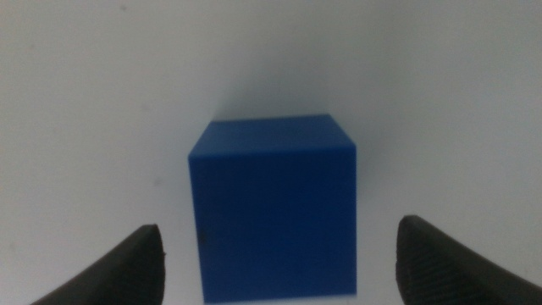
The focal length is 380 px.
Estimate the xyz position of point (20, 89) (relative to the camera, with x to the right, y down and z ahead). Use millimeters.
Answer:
(-106, -27, 164)

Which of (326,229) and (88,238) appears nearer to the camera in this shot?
(326,229)

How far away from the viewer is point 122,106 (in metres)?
0.167

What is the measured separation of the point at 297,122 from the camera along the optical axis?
156mm

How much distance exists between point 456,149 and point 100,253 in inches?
6.75

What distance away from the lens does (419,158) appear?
172 mm

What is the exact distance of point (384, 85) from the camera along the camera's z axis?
16.2 cm

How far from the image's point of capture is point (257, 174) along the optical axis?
124 mm

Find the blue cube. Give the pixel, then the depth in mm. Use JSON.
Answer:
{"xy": [275, 206], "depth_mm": 126}

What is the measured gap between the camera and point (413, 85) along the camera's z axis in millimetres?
163

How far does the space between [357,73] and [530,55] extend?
0.243ft

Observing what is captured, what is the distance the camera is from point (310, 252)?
5.17 inches

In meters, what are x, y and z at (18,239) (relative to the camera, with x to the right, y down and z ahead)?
(-0.117, 0.040, 0.178)

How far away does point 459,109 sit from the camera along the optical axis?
0.547 feet

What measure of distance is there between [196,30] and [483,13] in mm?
117

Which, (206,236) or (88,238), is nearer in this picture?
(206,236)

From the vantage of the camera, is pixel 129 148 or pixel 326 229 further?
pixel 129 148

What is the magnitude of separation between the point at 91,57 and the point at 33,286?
114mm
